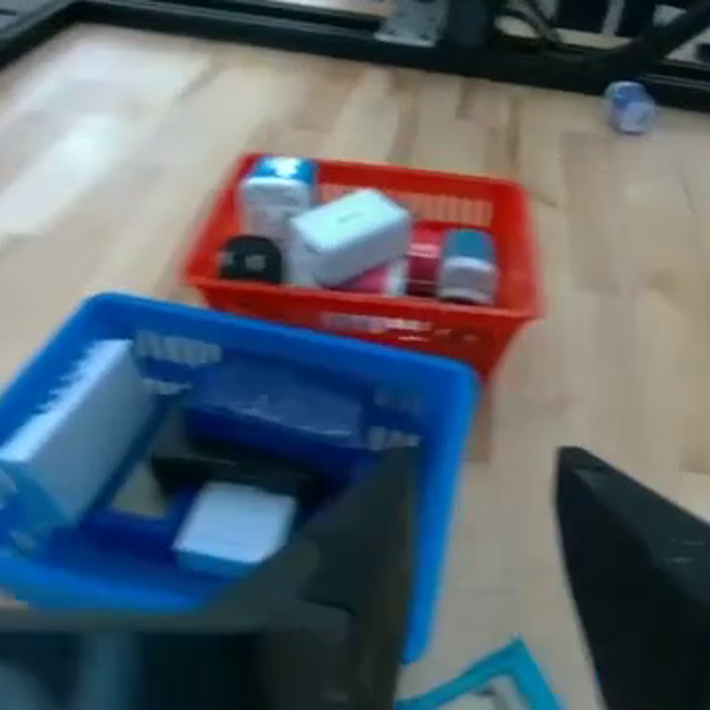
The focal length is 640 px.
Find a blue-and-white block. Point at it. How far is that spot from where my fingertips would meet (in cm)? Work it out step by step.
Where the fingertips would meet: pixel (491, 472), depth ≈ 11.0 cm
Blue-and-white block: pixel (235, 531), depth ≈ 22.2 cm
Forward = object depth - fingertip depth = 22.2 - 11.0 = 11.2 cm
Right of the fingertips ≈ -7.8 cm
Down from the fingertips ≈ 4.0 cm
Distance = √(forward² + right² + down²) = √(11.2² + (-7.8)² + 4.0²) = 14.2 cm
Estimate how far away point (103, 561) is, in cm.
22.4
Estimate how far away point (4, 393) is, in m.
0.210
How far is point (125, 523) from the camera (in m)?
0.227
